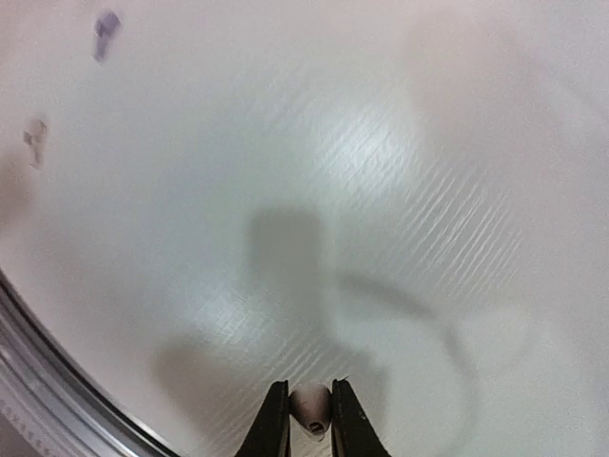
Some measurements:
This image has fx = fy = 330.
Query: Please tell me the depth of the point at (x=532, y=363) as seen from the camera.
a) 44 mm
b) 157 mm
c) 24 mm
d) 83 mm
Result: b
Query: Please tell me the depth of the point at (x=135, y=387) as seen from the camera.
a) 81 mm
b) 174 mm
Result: b
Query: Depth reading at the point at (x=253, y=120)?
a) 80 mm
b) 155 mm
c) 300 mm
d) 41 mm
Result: b
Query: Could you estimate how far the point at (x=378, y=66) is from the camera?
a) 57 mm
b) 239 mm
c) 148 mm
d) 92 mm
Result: c
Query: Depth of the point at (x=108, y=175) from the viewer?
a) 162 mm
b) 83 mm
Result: a
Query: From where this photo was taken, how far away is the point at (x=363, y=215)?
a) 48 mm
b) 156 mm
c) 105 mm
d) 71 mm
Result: b
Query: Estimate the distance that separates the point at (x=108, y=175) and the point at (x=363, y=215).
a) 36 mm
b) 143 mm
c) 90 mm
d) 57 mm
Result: b
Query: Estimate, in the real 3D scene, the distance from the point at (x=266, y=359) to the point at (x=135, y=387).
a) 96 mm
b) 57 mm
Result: a
